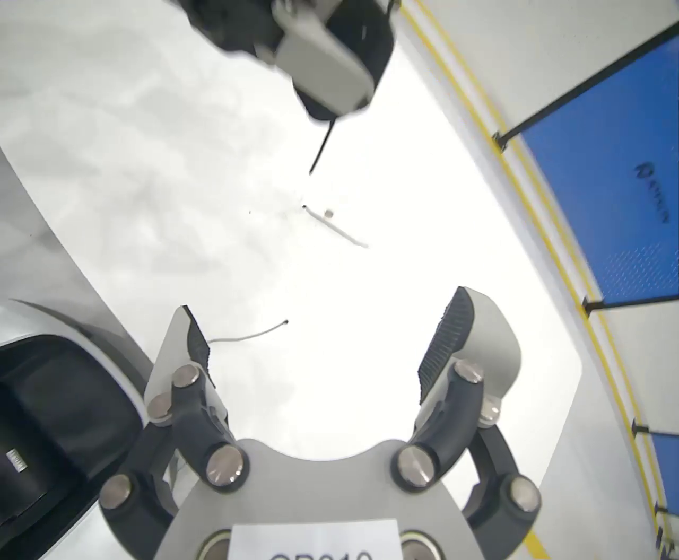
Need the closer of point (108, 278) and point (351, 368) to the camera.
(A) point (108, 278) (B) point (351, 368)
A
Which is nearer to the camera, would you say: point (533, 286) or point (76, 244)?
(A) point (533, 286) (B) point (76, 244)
B
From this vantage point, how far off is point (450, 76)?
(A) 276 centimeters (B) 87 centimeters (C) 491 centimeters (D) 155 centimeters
D
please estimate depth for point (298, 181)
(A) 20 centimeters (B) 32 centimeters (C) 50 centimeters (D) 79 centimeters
B
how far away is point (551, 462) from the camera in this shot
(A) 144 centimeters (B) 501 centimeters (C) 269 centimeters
A
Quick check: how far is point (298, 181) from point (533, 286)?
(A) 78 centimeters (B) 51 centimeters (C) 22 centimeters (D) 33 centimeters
B
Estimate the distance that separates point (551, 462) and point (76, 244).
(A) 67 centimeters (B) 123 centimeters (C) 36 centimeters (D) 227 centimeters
D
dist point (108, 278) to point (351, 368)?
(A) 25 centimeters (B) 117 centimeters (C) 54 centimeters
A
